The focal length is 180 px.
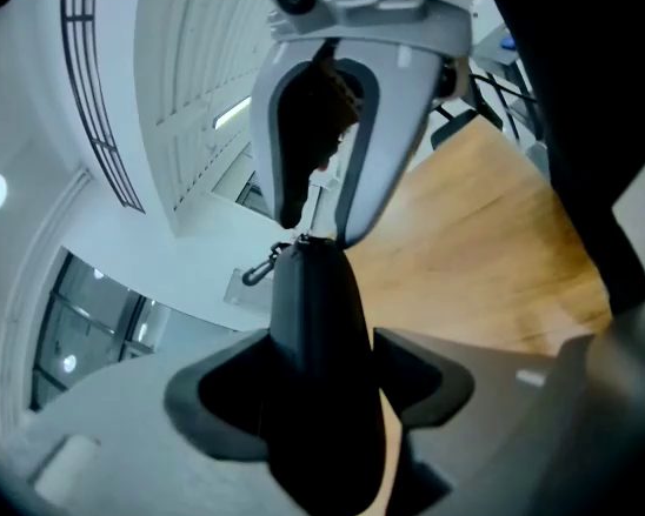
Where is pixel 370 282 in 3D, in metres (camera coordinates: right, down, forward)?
(0.133, 0.070, 0.488)

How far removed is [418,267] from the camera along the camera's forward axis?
0.370 meters

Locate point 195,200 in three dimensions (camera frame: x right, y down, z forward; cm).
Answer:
(-233.6, -103.3, 272.9)

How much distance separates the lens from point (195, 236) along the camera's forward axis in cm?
261.7

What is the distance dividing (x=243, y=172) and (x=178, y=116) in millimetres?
2508

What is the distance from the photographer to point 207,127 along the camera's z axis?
2.025 metres

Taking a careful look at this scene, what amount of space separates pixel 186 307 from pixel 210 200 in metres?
1.956

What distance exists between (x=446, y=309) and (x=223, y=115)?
2876 millimetres

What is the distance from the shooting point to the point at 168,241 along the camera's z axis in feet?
7.725

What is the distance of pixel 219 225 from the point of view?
288.5 centimetres

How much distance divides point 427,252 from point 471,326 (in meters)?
0.177

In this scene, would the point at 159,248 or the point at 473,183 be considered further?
the point at 159,248

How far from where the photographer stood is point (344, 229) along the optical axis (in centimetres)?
8.7

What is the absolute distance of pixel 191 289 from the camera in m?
2.427

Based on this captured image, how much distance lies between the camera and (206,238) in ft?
8.910

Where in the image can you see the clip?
(259,269)

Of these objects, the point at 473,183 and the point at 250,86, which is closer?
the point at 473,183

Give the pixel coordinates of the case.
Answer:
(314, 296)

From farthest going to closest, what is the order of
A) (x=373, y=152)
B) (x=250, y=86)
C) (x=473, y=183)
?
(x=250, y=86), (x=473, y=183), (x=373, y=152)
